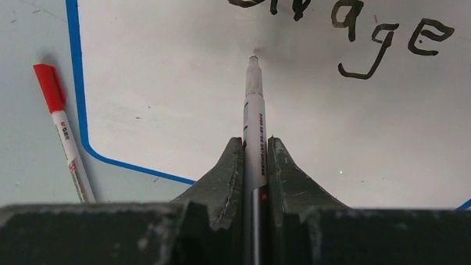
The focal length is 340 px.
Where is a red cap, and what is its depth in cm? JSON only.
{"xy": [45, 71], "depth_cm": 27.3}
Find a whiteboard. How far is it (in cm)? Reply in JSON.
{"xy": [425, 69], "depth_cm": 17.4}
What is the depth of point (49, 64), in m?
0.282
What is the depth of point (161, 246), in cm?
3.6
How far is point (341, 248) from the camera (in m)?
0.033
